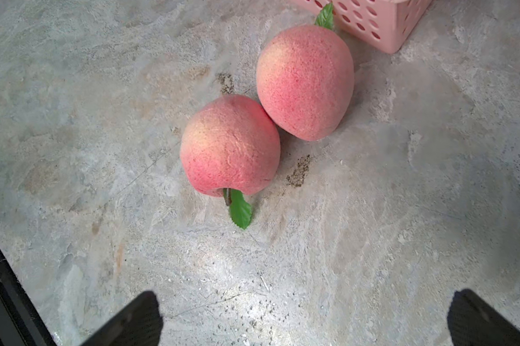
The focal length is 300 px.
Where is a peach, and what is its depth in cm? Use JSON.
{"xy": [305, 65], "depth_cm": 19.5}
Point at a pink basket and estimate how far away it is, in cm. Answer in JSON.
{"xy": [381, 6], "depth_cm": 18.8}
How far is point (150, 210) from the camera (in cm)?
28.3
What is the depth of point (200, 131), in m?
0.204
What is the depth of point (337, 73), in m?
0.202
